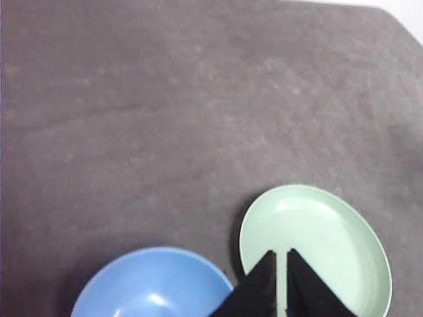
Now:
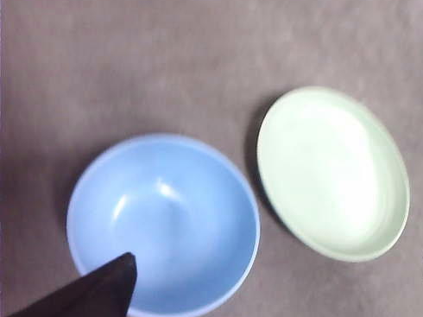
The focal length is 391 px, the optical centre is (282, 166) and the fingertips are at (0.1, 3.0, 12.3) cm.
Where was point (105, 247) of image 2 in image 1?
out of view
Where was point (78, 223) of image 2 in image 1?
out of view
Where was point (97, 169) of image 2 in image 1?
[93, 287]
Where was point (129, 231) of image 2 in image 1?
out of view
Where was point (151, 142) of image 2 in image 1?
[140, 256]
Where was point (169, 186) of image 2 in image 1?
[158, 293]
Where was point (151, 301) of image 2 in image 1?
out of view
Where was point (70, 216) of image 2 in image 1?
out of view
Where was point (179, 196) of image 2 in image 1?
[167, 301]
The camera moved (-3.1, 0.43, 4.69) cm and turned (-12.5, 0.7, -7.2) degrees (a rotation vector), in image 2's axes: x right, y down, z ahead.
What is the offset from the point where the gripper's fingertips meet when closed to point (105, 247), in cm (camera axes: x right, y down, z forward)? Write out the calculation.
Match in image 1: out of view, so can't triangulate
Depth ≈ 29.3 cm
Right of the camera = (x - centre x) * depth / focal length = (105 - 282) * 29.3 / 391 = -13.3 cm
Down from the camera = (y - centre y) * depth / focal length = (247 - 166) * 29.3 / 391 = 6.1 cm
Offset = (right, down, depth) - fingertips = (-13.3, 6.1, 29.3) - (0.1, 3.0, 12.3) = (-13.4, 3.1, 17.0) cm
If I closed now, would that point be between the fingertips? no
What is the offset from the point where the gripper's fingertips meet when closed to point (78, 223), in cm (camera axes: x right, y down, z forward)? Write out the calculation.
Match in image 1: out of view, so can't triangulate
Depth ≈ 26.7 cm
Right of the camera ≈ -13.8 cm
Down from the camera ≈ 3.8 cm
Offset = (right, down, depth) - fingertips = (-13.8, 3.8, 26.7) - (0.1, 3.0, 12.3) = (-13.9, 0.8, 14.4) cm
If I closed now, would that point be between the fingertips? no
